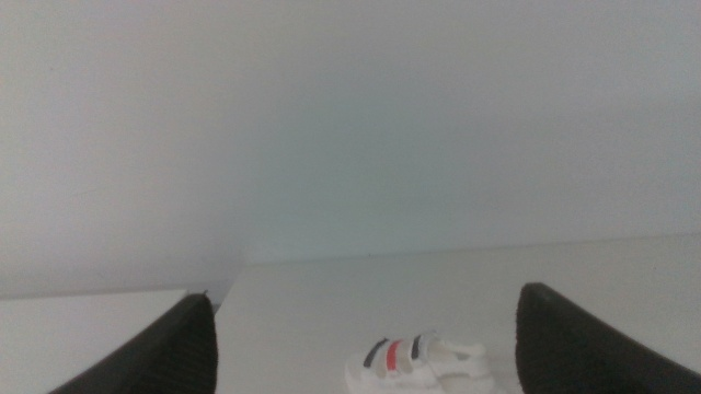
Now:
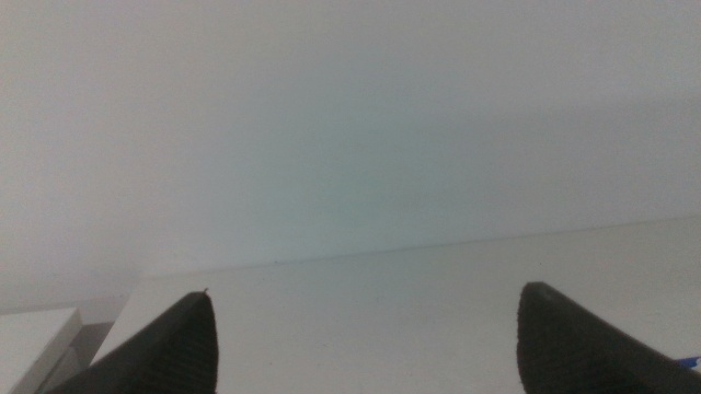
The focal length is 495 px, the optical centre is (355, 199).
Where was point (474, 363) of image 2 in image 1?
hidden
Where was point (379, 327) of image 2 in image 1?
[477, 320]
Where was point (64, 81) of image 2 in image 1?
[182, 68]
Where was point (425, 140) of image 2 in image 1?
[531, 128]
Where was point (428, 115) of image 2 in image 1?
[536, 101]
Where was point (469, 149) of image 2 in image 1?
[580, 138]
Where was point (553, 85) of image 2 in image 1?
[681, 70]
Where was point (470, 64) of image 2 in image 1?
[586, 46]
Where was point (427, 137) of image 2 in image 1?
[534, 124]
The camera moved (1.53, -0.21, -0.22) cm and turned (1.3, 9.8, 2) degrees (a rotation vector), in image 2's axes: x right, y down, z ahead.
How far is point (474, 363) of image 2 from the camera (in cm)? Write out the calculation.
In image 1: hidden, so can't triangulate
Depth ≈ 43.4 cm
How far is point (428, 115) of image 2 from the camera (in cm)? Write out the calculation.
In image 1: (536, 101)
Lens distortion: small
Corrected for the turn = (536, 101) rotated by (-1.3, -9.8, -2) degrees = (441, 112)
Shift in x = 441 − 428 = 13 px
Pixels from centre = 441 − 355 = 86 px
Depth = (focal length × move right − pixels from centre × move ahead) ÷ shift = (495 × 1.53 − 86 × (-0.22)) ÷ 13 = (757.35 − (-18.92)) ÷ 13 = 776.27 ÷ 13 = 59.7 cm
